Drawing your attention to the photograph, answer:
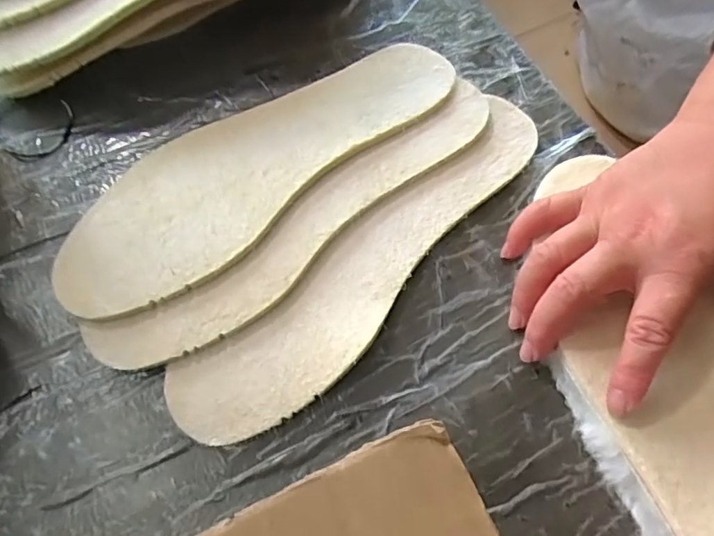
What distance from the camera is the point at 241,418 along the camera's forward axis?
0.882 feet

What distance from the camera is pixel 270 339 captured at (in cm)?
28.5

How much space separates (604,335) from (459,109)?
166 millimetres

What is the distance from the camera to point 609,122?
1.307m

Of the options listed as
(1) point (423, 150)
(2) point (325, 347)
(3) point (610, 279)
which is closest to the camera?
(3) point (610, 279)

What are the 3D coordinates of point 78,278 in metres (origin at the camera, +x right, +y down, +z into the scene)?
(-0.155, 0.006, 0.287)

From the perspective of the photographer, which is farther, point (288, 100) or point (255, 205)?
point (288, 100)

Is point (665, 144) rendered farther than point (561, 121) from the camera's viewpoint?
No

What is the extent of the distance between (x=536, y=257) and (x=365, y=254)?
0.096 m

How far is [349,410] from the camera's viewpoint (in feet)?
0.919

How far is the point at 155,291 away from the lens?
0.282 meters

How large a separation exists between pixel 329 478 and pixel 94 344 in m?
0.193

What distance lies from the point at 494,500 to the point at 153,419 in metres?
0.183

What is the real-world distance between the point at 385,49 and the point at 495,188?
130mm

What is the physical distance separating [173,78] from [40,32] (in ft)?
0.257

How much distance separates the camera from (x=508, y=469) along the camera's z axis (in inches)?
10.64

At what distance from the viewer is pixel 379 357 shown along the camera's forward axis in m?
0.292

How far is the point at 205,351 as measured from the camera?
11.05 inches

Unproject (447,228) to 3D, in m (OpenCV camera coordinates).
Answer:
(0.054, -0.024, 0.311)

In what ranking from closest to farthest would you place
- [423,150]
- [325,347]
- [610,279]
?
[610,279], [325,347], [423,150]

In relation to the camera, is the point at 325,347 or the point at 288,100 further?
the point at 288,100

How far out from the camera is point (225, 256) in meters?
0.288

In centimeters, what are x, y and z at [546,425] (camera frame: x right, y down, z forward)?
(10.2, 8.5, 27.9)
